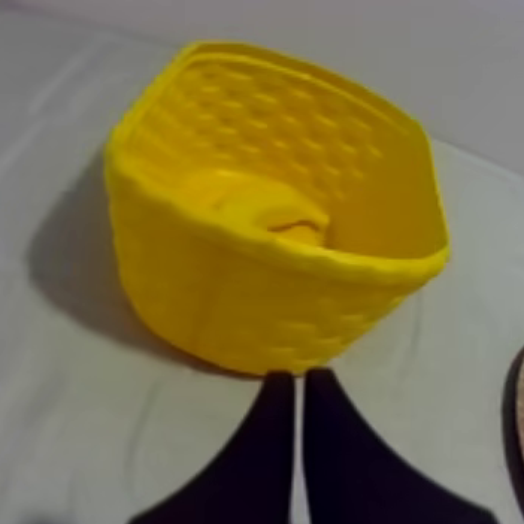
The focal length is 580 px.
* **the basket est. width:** 6.9 inches
